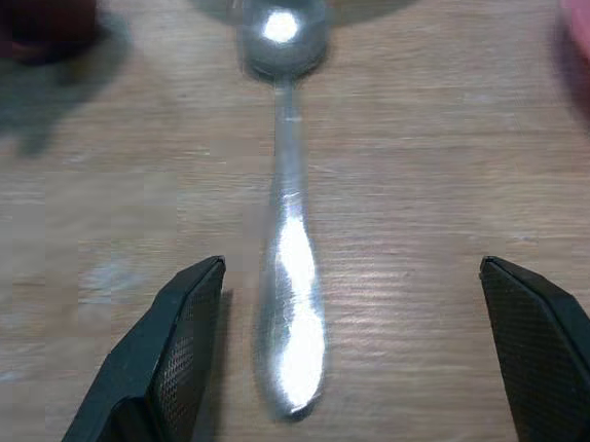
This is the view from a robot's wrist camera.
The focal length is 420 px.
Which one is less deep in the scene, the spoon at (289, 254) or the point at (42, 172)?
The spoon at (289, 254).
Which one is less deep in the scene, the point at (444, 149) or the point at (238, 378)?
The point at (238, 378).
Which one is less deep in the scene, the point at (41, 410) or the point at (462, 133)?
The point at (41, 410).
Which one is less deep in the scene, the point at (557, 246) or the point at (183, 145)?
The point at (557, 246).
